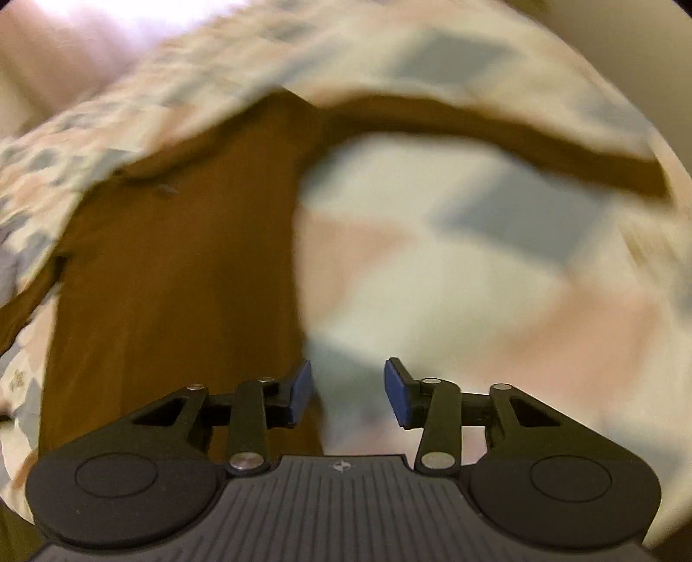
### Which has more distance from the camera: the spot at (474, 235) or the spot at (206, 207)? Reply in plain English.
The more distant is the spot at (206, 207).

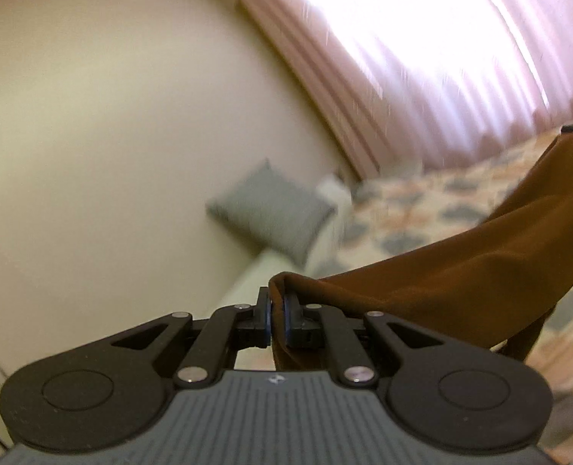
### Which has more distance from the camera: the spot at (239, 238) or the spot at (433, 167)? Reply in plain English.
The more distant is the spot at (433, 167).

